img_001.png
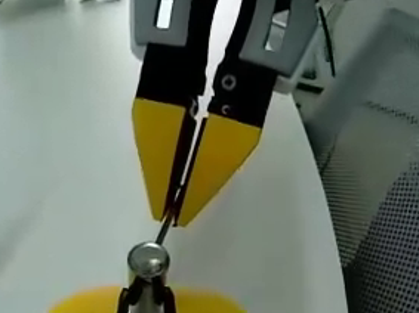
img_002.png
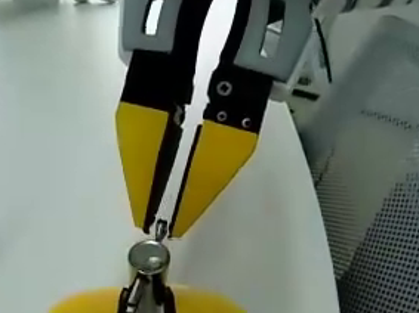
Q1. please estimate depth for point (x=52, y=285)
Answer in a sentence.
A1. Point (x=52, y=285) sits 13.6 cm from the camera.

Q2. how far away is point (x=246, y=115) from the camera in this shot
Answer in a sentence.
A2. Point (x=246, y=115) sits 11.0 cm from the camera.

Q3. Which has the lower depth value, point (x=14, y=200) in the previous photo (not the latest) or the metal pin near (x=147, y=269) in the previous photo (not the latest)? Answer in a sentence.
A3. Of point (x=14, y=200) in the previous photo (not the latest) and the metal pin near (x=147, y=269) in the previous photo (not the latest), the one in front from the camera's view is the metal pin near (x=147, y=269) in the previous photo (not the latest).

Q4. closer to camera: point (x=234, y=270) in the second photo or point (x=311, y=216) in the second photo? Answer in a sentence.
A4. From the camera's viewpoint, the closer of point (x=234, y=270) in the second photo and point (x=311, y=216) in the second photo is point (x=234, y=270) in the second photo.

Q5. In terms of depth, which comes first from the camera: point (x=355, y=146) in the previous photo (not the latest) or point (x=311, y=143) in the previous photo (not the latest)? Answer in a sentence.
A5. The nearer to the camera, of point (x=355, y=146) in the previous photo (not the latest) and point (x=311, y=143) in the previous photo (not the latest), is point (x=355, y=146) in the previous photo (not the latest).

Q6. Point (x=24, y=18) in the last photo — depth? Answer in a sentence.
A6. Point (x=24, y=18) in the last photo has a depth from the camera of 55.6 cm.

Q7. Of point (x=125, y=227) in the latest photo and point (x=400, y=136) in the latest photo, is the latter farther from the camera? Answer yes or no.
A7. yes

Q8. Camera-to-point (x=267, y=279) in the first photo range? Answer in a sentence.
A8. The scene depth at point (x=267, y=279) in the first photo is 16.8 cm.

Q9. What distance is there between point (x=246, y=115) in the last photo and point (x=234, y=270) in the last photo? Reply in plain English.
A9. Straight-line distance, point (x=246, y=115) in the last photo to point (x=234, y=270) in the last photo: 10.1 cm.

